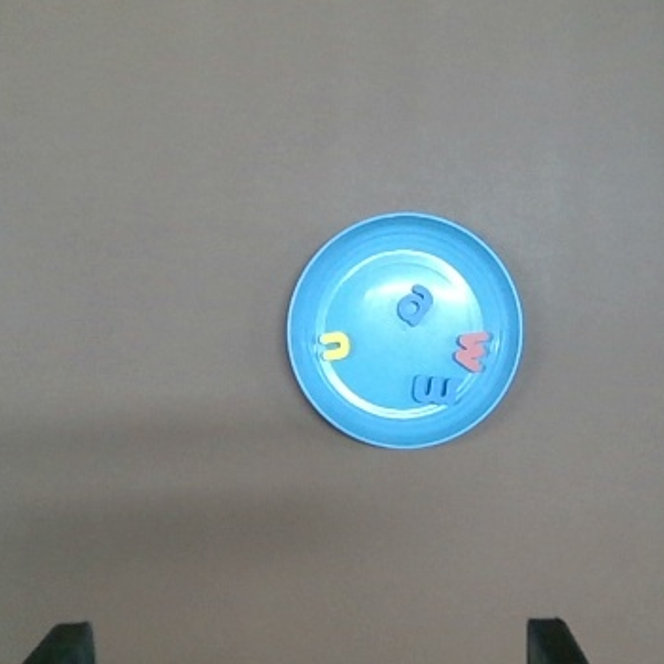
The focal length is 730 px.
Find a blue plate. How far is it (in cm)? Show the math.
Location: (377, 269)
Opposite edges: (286, 331), (523, 331)
Span in the image = 523 - 286 = 237 px
Real span ~ 19.9 cm
Distance = focal length * real span / span in the image = 730 * 19.9 / 237 = 61.3 cm
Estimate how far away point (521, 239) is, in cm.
63.2
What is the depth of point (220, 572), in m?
0.649
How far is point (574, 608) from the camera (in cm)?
65.4
